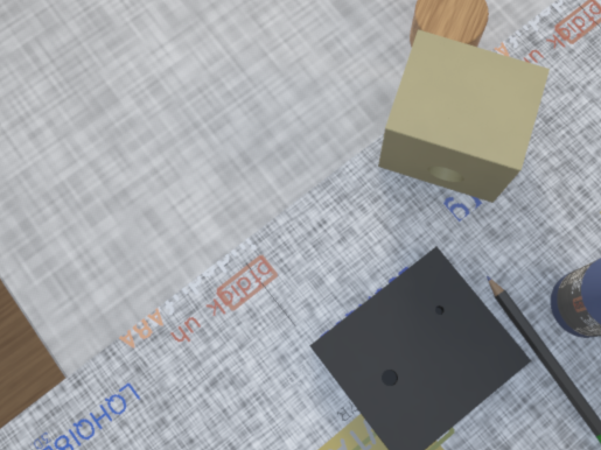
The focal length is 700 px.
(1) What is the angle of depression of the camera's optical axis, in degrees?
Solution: ~77 degrees
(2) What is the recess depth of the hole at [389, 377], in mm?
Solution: ~11 millimeters
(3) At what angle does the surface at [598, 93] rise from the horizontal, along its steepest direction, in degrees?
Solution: ~0 degrees
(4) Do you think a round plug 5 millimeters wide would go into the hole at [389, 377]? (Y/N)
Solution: Y
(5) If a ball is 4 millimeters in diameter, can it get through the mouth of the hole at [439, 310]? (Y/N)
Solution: Y
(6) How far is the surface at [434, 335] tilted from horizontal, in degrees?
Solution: ~0 degrees
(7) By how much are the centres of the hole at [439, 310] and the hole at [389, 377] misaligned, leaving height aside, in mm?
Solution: ~53 millimeters
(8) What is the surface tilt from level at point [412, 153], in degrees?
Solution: ~90 degrees
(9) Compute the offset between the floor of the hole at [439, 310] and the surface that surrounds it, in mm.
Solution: ~11 millimeters
